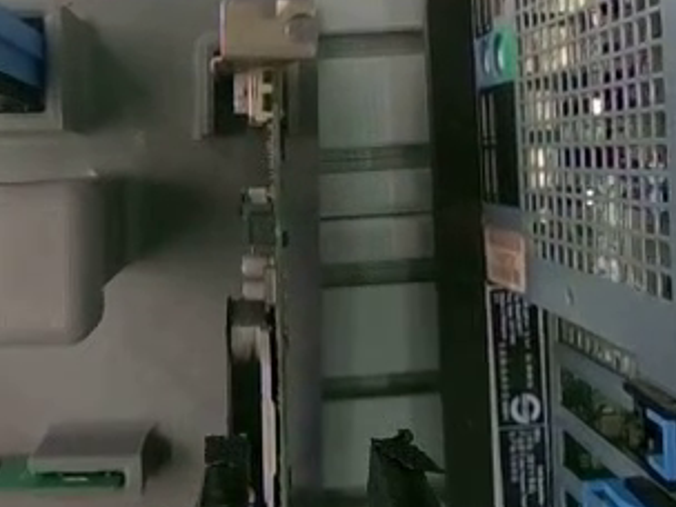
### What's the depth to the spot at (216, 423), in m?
0.304 meters

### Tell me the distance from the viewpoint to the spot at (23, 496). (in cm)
27.4 centimeters

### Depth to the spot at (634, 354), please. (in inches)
7.5 inches

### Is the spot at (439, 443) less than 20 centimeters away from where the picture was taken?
no

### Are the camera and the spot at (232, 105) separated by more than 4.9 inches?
yes

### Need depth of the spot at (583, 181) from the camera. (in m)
0.209 meters

